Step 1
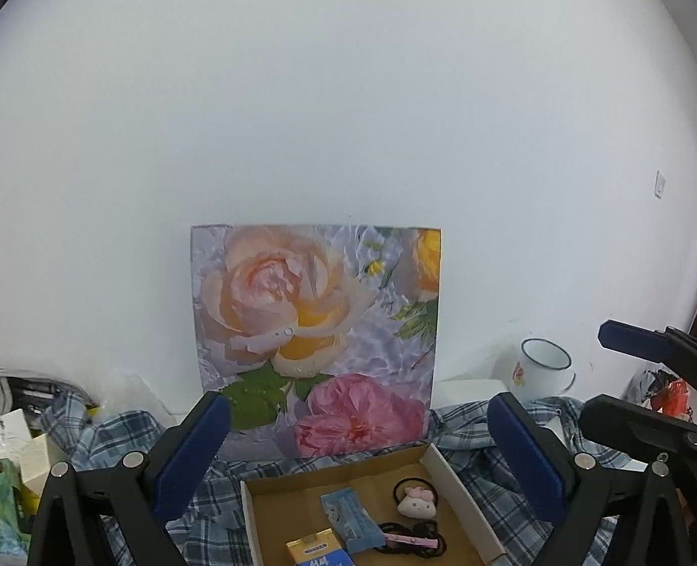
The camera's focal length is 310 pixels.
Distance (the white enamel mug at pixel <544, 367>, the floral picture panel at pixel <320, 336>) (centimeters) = 38.3
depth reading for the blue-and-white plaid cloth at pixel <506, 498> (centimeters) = 28.8
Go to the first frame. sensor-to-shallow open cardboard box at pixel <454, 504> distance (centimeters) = 28.7
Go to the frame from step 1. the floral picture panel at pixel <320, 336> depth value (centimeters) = 35.1
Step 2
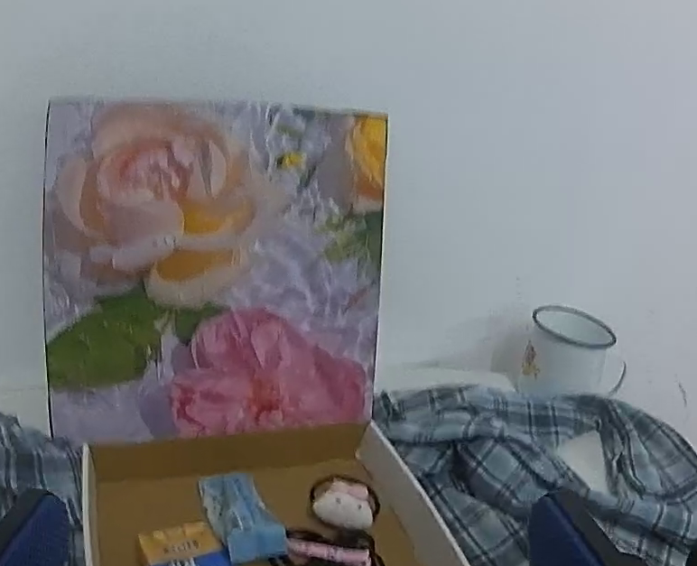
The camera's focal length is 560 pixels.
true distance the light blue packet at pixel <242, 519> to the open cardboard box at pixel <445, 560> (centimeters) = 14.5
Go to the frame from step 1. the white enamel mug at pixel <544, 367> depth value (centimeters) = 43.7
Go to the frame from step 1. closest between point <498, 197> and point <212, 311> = point <212, 311>
